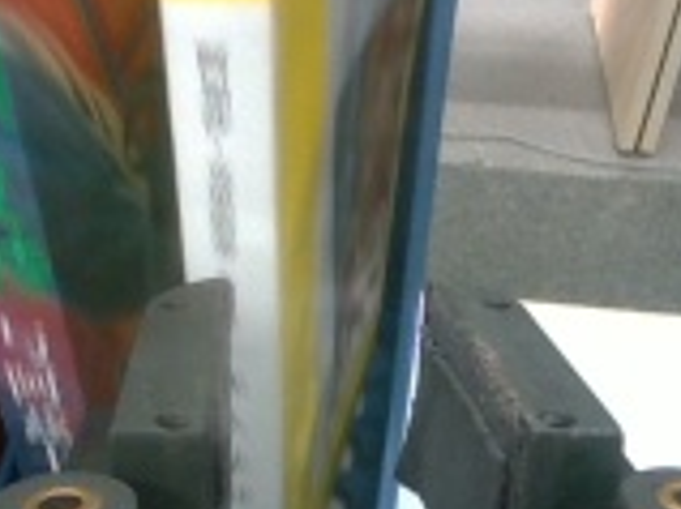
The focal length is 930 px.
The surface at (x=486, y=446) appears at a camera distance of 8 cm.
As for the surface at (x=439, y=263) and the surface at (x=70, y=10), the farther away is the surface at (x=439, y=263).
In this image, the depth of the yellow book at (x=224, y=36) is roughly 11 cm.
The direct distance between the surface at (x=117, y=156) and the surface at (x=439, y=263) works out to 129 cm.
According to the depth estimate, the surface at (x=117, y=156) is 16 cm from the camera.
